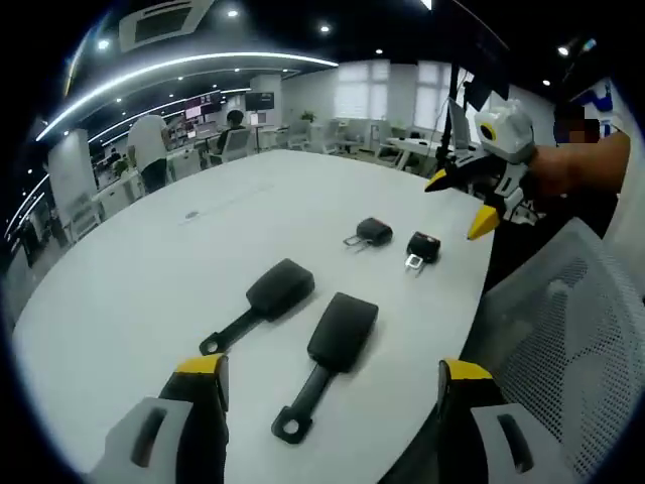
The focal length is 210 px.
Not the pixel distance, the real one: how far is the spot at pixel 423,311 from the spot at pixel 339,338 in centimeters?
=> 12.1cm
Please report the distance between the lens and the spot at pixel 423,311. Answer in centimeters.
=> 24.6cm
I need to know which of the spot at pixel 376,78 and the spot at pixel 399,198 is farther from the camera.
=> the spot at pixel 376,78
What is the direct line distance between the spot at pixel 177,187 and the spot at pixel 325,395 in centimeters?
=> 92.1cm
